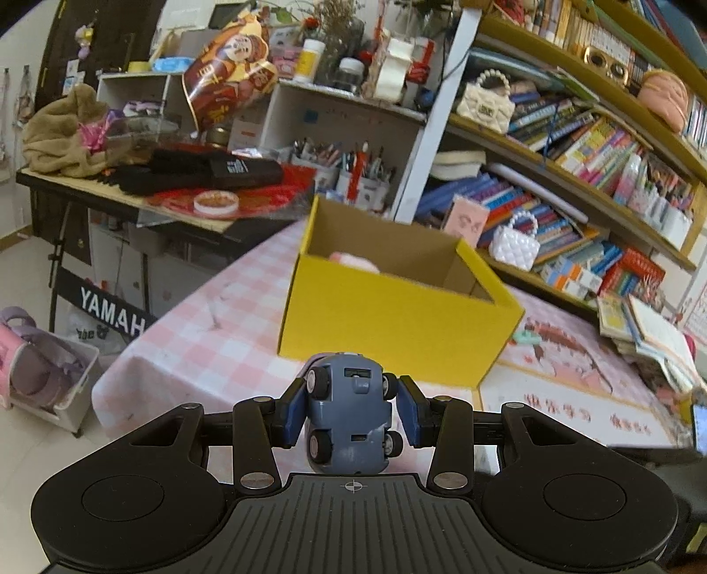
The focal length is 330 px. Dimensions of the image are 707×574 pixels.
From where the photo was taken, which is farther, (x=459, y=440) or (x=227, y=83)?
(x=227, y=83)

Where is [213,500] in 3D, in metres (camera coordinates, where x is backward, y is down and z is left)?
(-0.051, 0.038, 0.028)

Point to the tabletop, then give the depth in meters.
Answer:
[212, 327], 0.333 meters

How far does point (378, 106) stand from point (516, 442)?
80.0cm

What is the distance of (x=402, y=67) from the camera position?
54.8cm

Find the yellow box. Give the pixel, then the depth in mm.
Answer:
(398, 327), 314 mm

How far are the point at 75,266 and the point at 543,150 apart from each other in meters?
2.06

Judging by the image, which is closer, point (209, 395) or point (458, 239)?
point (209, 395)

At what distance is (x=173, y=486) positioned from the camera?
53 mm

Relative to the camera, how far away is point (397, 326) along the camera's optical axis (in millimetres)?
314

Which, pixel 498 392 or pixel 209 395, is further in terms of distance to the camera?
pixel 498 392

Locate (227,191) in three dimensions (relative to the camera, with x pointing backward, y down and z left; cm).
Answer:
(-60.3, -22.7, 25.8)

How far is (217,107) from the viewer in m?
0.63

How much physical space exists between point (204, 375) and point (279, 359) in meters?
0.08

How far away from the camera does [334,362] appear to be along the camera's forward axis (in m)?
0.14

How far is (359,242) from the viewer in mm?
485

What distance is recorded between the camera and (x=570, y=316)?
0.73 m

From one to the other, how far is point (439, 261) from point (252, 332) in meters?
0.31

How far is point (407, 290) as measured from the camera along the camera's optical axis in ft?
0.96
